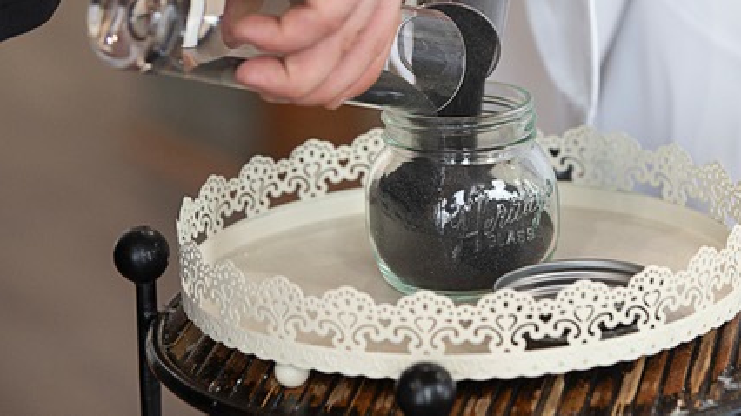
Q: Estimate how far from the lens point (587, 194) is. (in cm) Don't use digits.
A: One hundred thirty-two centimetres.
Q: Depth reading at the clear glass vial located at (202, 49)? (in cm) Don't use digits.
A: One hundred five centimetres.
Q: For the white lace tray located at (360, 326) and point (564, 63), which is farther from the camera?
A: Point (564, 63).
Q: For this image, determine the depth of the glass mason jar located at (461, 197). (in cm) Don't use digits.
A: One hundred fourteen centimetres.
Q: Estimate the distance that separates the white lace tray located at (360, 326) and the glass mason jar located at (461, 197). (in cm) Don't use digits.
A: Ten centimetres.
